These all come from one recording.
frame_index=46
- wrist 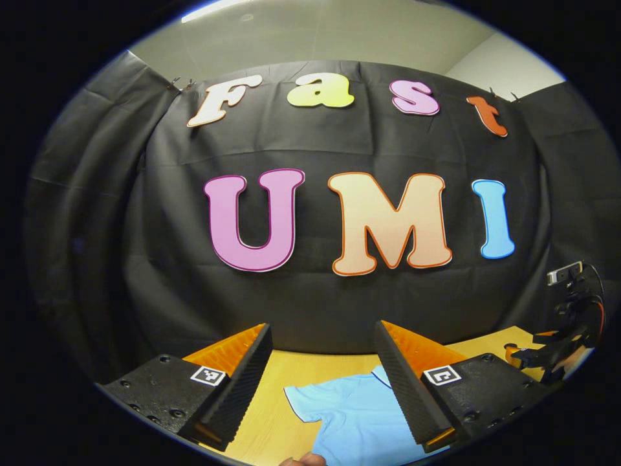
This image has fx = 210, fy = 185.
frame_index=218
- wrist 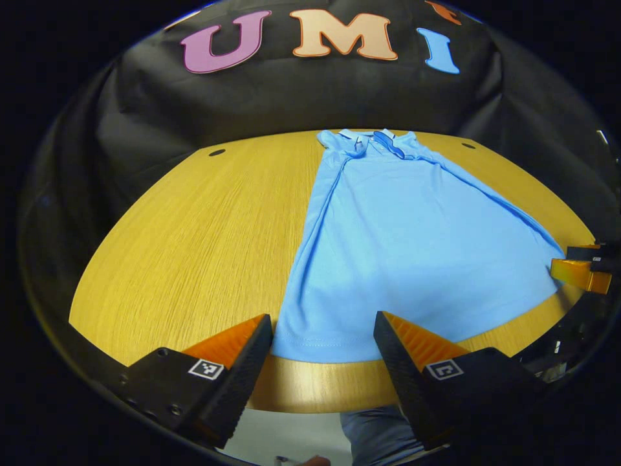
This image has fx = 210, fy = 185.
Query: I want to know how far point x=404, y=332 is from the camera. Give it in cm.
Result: 10.3 centimeters
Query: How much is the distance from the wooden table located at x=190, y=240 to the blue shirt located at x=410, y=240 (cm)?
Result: 26.0 centimeters
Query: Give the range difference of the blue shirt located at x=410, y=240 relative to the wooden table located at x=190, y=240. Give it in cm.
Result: -3.7 centimeters
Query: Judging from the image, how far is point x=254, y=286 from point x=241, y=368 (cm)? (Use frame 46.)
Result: 48.4 centimeters
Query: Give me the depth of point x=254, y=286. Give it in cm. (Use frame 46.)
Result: 53.8 centimeters
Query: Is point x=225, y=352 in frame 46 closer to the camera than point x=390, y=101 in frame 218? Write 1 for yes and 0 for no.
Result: 1
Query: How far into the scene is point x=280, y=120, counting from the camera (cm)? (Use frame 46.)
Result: 58.8 centimeters
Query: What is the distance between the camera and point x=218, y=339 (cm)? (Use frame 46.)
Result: 57.5 centimeters
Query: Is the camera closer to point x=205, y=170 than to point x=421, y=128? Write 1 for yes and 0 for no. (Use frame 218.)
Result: 1
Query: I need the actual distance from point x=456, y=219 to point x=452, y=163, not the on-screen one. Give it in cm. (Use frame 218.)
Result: 20.5 centimeters
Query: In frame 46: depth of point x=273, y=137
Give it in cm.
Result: 57.7 centimeters
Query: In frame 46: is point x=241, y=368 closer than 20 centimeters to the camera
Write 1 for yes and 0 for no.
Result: 1
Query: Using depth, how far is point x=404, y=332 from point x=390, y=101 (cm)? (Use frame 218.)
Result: 72.4 centimeters
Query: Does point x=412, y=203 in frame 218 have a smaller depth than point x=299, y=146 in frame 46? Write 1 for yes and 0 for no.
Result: 1
